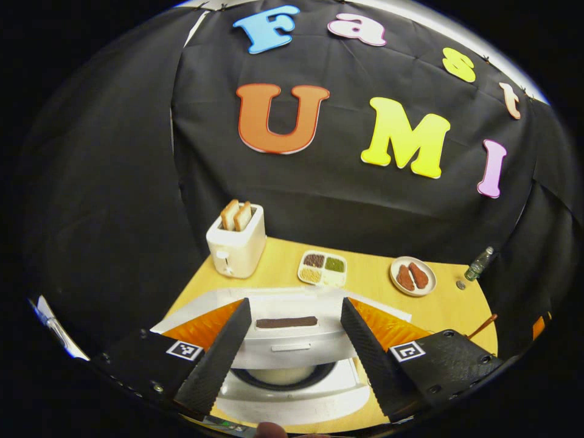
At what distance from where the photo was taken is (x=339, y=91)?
0.492 meters

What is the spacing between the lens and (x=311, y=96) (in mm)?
513

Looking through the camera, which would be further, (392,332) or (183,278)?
(183,278)

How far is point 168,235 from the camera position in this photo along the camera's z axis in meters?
0.682

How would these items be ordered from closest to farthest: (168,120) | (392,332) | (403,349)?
(403,349), (392,332), (168,120)

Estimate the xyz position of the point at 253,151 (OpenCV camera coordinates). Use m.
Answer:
(-0.134, -0.264, 0.629)

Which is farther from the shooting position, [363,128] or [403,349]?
[363,128]

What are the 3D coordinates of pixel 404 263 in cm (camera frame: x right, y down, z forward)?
(40.1, 18.0, 59.4)

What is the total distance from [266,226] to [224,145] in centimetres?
38.4

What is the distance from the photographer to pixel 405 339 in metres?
0.074

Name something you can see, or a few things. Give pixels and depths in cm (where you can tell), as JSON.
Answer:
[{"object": "bottle", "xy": [478, 263]}, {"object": "toaster", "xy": [236, 246], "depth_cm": 45.4}, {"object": "rice cooker", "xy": [293, 370]}, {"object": "worktop", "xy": [371, 283], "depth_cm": 53.8}, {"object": "sectioned dish", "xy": [321, 269], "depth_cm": 56.1}]

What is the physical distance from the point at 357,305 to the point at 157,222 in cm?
75.7

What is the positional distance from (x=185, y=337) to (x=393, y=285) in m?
0.610

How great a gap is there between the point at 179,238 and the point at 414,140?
101.8cm

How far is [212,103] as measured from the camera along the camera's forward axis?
0.529 metres

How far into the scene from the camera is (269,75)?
479 millimetres

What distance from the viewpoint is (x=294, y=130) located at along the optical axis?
0.582m

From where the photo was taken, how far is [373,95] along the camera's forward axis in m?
0.475
